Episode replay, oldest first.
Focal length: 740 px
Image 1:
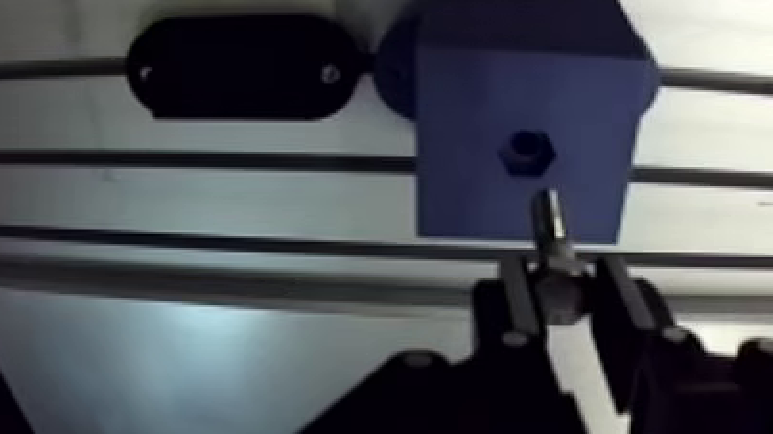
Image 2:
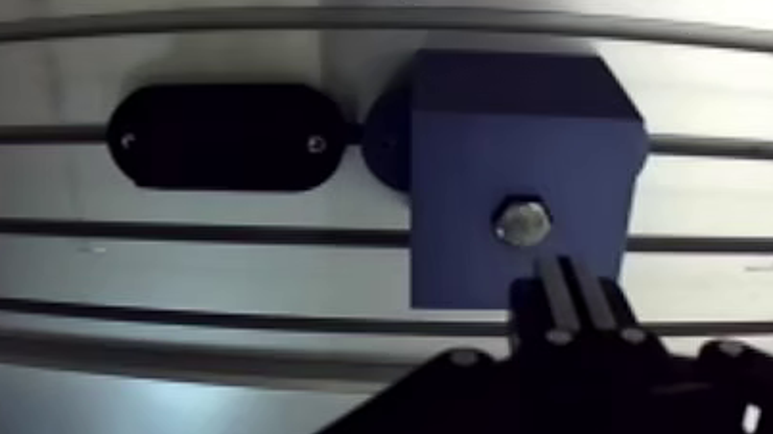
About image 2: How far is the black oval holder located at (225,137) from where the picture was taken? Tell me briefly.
Around 29.1 cm.
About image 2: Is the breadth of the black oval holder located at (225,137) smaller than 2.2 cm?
No.
